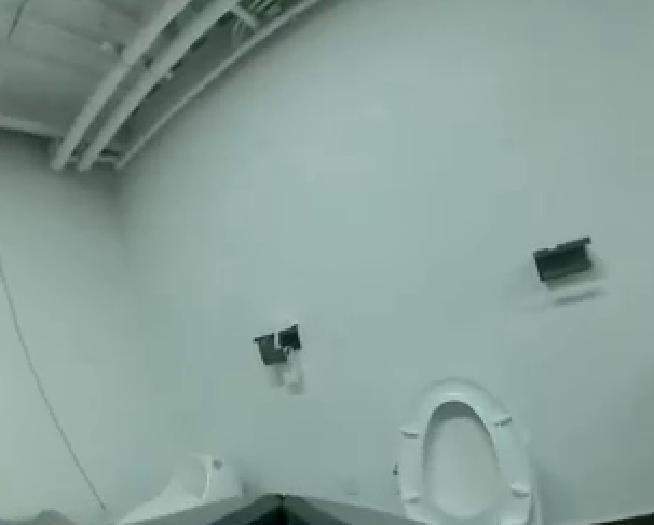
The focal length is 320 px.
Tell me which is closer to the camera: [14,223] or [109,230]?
[14,223]

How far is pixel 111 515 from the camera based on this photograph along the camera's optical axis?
122.1cm

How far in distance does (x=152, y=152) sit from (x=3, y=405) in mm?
1726

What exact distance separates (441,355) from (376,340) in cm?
25.0

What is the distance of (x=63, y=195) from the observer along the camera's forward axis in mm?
1755

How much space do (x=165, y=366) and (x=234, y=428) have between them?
63.8 cm

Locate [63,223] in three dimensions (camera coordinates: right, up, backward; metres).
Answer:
(-1.636, 0.315, -1.697)

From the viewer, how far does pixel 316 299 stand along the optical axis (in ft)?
4.453

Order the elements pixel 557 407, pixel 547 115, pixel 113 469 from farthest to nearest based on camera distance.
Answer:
pixel 113 469
pixel 547 115
pixel 557 407

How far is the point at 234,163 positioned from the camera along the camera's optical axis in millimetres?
1598

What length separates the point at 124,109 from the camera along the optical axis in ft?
5.280

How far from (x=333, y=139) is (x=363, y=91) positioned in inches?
9.09

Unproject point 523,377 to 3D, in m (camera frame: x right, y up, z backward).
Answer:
(0.679, -0.361, -0.992)

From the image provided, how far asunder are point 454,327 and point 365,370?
0.381 m

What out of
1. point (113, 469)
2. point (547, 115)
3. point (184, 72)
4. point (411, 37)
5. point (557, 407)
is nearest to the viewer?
point (557, 407)

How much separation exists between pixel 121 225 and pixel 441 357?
2168 millimetres

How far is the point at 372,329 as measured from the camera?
1.245 m

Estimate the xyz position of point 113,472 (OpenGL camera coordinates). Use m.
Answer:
(-1.208, -1.156, -1.357)

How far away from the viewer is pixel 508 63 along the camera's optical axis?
3.518 feet

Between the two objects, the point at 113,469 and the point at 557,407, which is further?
the point at 113,469

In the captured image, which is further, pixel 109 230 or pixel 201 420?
pixel 109 230

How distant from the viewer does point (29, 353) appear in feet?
4.154

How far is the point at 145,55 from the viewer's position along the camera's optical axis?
4.712 ft
